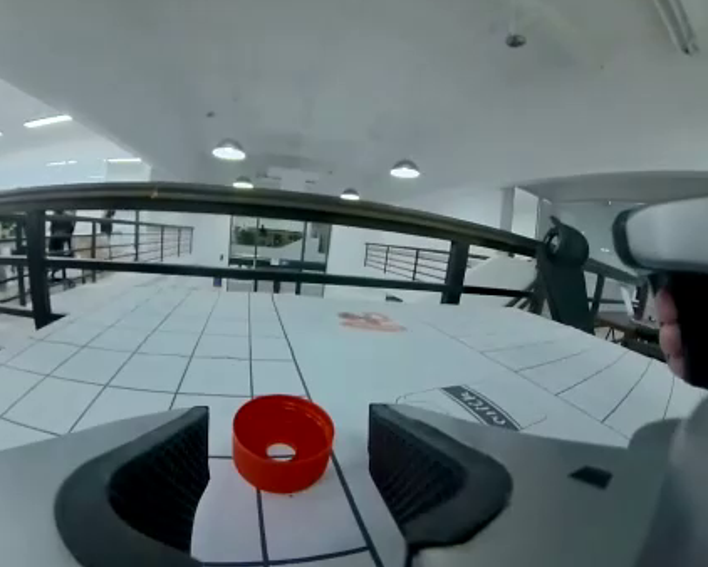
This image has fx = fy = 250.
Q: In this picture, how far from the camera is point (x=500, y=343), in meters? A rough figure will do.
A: Somewhere near 0.47 m.
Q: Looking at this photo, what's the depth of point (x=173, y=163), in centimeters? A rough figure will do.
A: The depth is 411 cm.
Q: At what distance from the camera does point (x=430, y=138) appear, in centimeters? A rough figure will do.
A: 479 cm or so.
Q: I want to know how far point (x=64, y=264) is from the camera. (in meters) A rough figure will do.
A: Maybe 0.45 m.
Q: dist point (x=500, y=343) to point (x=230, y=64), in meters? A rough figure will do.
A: It comes to 4.26 m.
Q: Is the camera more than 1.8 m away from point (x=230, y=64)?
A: Yes
